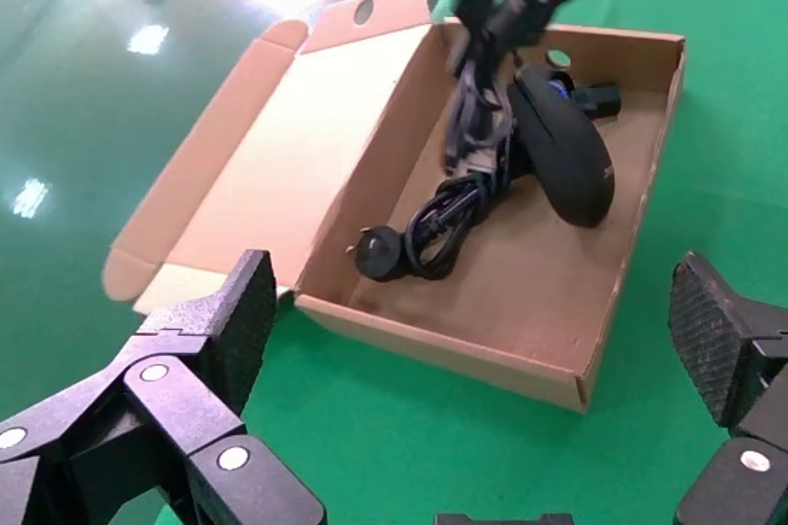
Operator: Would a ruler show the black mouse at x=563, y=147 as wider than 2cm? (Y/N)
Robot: Y
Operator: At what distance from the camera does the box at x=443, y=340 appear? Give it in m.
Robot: about 0.340m
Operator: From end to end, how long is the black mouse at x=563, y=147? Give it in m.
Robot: about 0.100m
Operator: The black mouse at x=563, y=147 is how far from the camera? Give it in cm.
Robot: about 35.0cm
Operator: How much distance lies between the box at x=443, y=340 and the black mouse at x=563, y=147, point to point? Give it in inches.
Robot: about 5.0in
